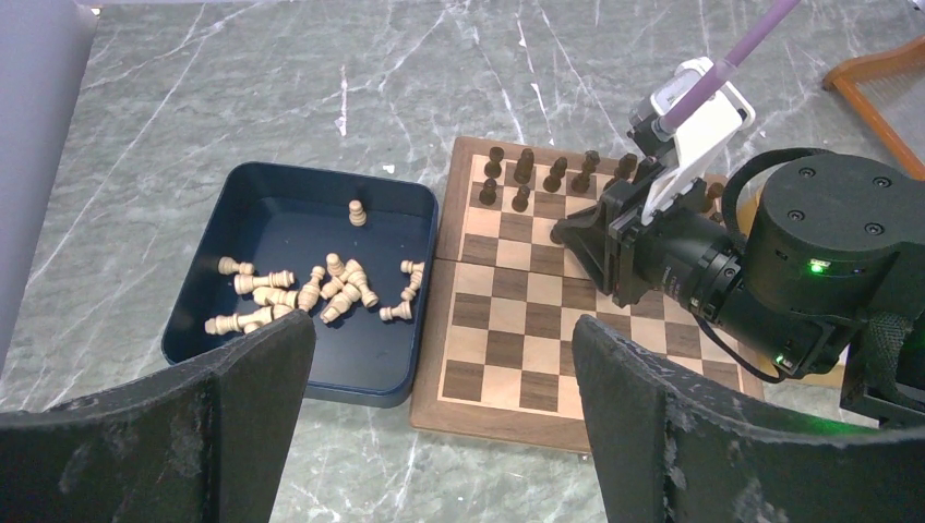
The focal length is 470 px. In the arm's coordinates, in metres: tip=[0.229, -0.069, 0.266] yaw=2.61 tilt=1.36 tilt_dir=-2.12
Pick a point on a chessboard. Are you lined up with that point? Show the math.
Chessboard: at (512, 294)
Going straight down, the gripper lands at: (425, 426)
Offset right in the image ~ 0.070 m
Offset up in the image ~ 0.111 m
Image right, in the arm's axes = (cos(yaw), sin(yaw)) = (cos(2.61), sin(2.61)) = (-0.862, 0.507)
Image up, in the arm's axes = (-sin(yaw), cos(yaw)) = (-0.507, -0.862)
Move = offset right * image right + offset up * image up = 0.070 * (-0.862, 0.507) + 0.111 * (-0.507, -0.862) = (-0.117, -0.060) m
Goal = tip + move = (0.229, -0.069) + (-0.117, -0.060) = (0.112, -0.129) m
Distance to move = sqrt((-0.117)**2 + (-0.060)**2) = 0.131 m
Lined up (within 0.02 m)? 0.131 >= 0.02, so no
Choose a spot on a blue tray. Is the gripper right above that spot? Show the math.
Blue tray: at (277, 226)
Going straight down, the gripper lands at: (425, 426)
Offset right in the image ~ -0.149 m
Offset up in the image ~ 0.181 m
Image right, in the arm's axes = (cos(yaw), sin(yaw)) = (cos(2.61), sin(2.61)) = (-0.862, 0.507)
Image up, in the arm's axes = (-sin(yaw), cos(yaw)) = (-0.507, -0.862)
Move = offset right * image right + offset up * image up = -0.149 * (-0.862, 0.507) + 0.181 * (-0.507, -0.862) = (0.037, -0.232) m
Goal = tip + move = (0.229, -0.069) + (0.037, -0.232) = (0.266, -0.301) m
Distance to move = sqrt(0.037**2 + (-0.232)**2) = 0.235 m
Lined up (within 0.02 m)? 0.235 >= 0.02, so no
